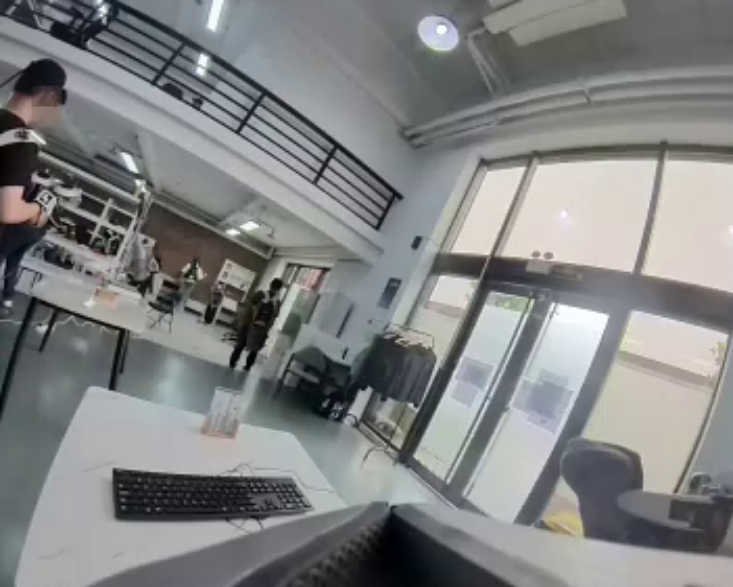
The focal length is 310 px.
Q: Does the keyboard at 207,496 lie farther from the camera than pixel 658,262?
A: no
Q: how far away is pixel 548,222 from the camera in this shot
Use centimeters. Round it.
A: 333
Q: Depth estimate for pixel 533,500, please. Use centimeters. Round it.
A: 215
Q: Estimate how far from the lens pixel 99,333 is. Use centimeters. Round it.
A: 296
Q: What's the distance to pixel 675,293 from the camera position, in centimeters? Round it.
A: 202
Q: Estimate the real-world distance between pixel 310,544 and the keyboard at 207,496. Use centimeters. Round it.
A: 65
